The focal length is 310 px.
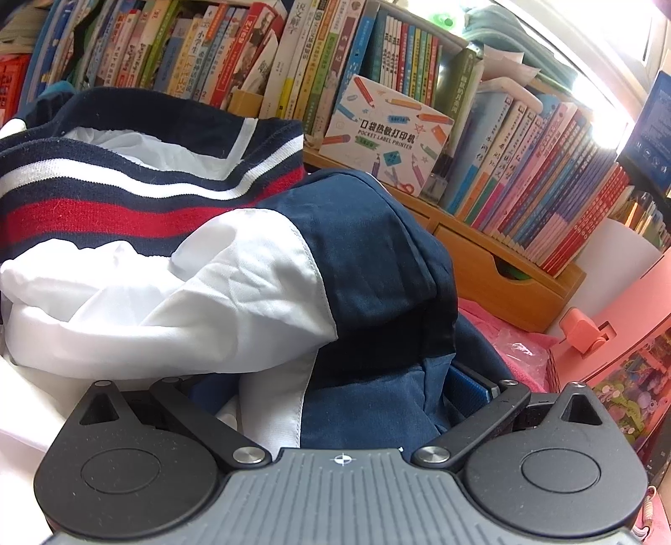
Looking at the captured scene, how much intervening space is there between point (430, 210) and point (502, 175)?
0.349ft

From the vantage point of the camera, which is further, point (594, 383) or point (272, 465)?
point (594, 383)

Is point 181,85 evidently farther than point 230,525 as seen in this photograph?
Yes

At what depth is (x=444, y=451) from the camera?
57 mm

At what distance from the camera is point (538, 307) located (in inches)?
14.47

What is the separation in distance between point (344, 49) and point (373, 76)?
0.050 meters

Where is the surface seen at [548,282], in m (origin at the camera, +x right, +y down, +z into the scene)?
(0.278, -0.008, 0.360)

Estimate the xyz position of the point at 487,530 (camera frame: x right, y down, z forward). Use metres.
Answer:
(0.023, 0.038, 0.034)

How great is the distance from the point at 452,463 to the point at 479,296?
0.337 m

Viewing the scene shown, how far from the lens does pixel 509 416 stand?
69 mm

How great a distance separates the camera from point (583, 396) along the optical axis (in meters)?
0.068

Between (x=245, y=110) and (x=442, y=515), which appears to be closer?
(x=442, y=515)

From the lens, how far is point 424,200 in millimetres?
326

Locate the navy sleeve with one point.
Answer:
(378, 252)

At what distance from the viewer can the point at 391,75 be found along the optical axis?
0.312 metres

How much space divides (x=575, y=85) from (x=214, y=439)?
1.940 feet

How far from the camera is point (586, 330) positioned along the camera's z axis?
0.867 feet

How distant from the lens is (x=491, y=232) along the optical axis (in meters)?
0.361
